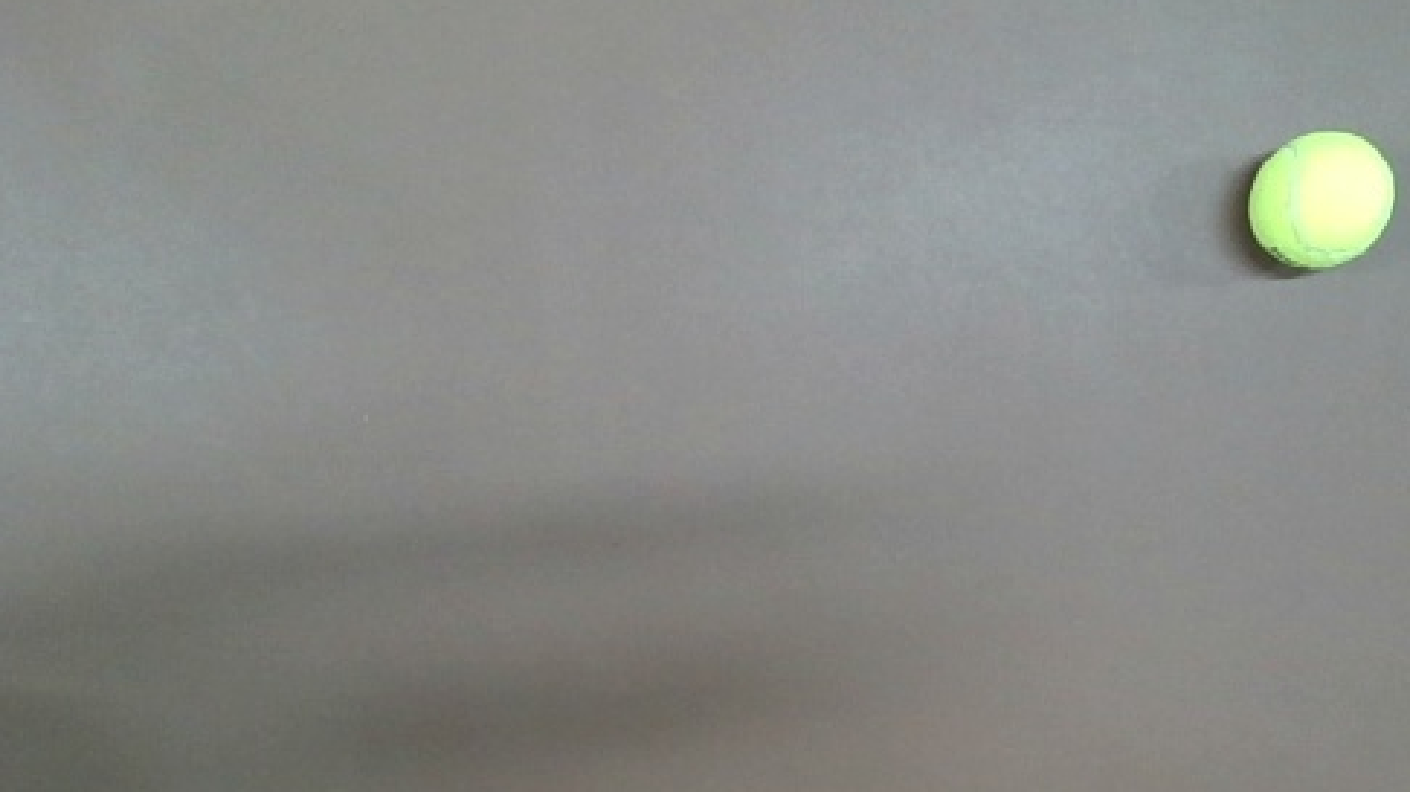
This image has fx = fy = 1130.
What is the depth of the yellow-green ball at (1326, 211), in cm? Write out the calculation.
Real size ≈ 6.5 cm
Edge pixels: (1291, 140), (1351, 260)
Size in the image = √((1351 − 1291)² + (260 − 140)²) = 134 px
Depth = focal length × real size ÷ size in the image = 1130 × 6.5 ÷ 134 = 54.8 cm
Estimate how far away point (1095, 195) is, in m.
0.591
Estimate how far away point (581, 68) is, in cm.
58.3
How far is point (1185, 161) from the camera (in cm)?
58.6
